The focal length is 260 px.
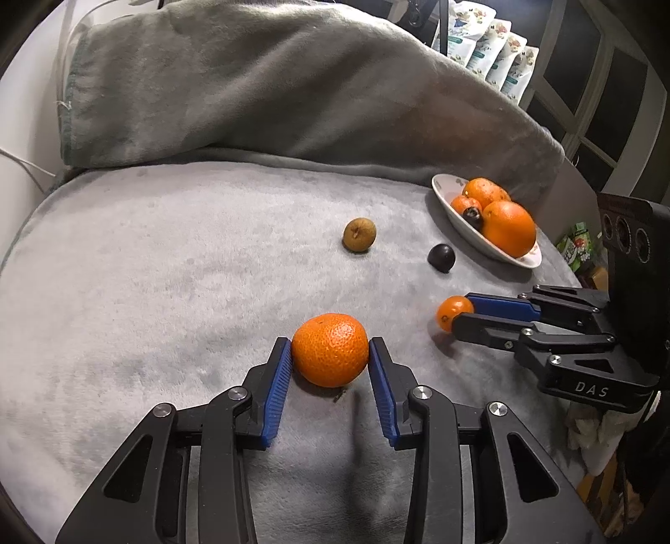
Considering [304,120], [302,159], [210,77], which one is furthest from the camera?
[302,159]

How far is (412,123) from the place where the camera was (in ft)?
0.86

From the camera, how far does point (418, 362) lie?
14.7 cm

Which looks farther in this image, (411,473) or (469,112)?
(469,112)

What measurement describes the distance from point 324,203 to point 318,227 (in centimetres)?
3.8

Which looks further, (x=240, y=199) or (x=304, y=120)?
(x=304, y=120)

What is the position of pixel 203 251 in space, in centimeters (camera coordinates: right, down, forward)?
(-8.7, -1.8, 16.3)

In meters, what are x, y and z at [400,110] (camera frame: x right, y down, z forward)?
(0.083, -0.194, 0.246)

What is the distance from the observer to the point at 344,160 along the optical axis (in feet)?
0.98

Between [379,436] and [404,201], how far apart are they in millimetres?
247

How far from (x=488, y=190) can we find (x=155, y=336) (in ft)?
1.18

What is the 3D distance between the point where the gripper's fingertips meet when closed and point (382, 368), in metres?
0.04

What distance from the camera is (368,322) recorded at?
6.30 inches

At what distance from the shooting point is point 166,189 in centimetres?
19.5

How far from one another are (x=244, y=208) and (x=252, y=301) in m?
0.09

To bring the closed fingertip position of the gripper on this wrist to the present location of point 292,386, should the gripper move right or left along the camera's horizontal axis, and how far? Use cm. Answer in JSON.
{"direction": "left", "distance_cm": 1.8}

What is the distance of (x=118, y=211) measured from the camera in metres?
0.16

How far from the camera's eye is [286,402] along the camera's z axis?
0.371 feet

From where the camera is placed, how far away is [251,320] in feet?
0.46

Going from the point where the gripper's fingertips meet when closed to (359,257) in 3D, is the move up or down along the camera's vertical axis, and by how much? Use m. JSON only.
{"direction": "up", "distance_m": 0.050}

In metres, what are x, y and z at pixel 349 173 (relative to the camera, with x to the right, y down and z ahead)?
(0.024, -0.129, 0.303)

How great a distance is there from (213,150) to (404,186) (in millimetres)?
238

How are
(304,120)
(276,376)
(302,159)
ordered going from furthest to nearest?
(302,159)
(304,120)
(276,376)

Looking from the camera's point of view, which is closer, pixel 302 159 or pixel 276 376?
pixel 276 376

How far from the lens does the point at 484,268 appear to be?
23.9cm

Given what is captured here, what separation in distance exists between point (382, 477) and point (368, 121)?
0.32 m

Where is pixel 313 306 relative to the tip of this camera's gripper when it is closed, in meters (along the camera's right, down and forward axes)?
(-0.010, -0.017, 0.028)
